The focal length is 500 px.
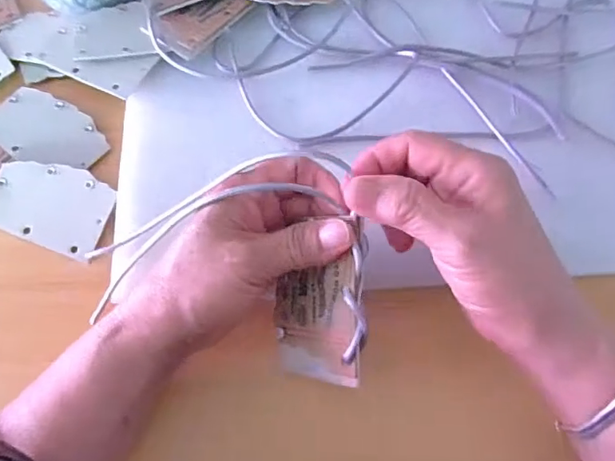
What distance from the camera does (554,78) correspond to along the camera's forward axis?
13.84 inches

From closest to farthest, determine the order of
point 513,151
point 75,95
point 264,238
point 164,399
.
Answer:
point 264,238 → point 164,399 → point 513,151 → point 75,95

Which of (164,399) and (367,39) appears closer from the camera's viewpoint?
(164,399)

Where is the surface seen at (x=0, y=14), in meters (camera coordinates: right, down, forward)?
(-0.248, -0.174, 0.399)

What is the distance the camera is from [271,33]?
0.368 m

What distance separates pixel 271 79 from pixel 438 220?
19.0 cm

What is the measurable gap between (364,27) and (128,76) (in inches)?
6.86

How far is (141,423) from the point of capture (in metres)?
0.281

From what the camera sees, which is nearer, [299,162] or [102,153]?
[299,162]

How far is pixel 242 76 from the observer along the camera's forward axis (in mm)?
356

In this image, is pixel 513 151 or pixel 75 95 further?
pixel 75 95

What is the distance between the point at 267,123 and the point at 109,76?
0.391 feet

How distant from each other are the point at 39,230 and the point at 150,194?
81 millimetres

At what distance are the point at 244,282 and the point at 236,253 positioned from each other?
1.5cm

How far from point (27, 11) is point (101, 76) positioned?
0.112m

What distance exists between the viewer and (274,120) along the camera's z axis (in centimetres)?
34.7

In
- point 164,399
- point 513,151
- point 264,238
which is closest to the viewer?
point 264,238

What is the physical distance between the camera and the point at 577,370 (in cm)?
22.5

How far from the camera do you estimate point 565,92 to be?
349 mm

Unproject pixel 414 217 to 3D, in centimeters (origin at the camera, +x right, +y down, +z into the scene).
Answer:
(4.8, -0.6, 22.5)

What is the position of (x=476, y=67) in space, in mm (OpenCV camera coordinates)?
(117, -113, 351)

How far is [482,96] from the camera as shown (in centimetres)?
34.1

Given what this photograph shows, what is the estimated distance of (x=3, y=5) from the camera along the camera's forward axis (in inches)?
15.80
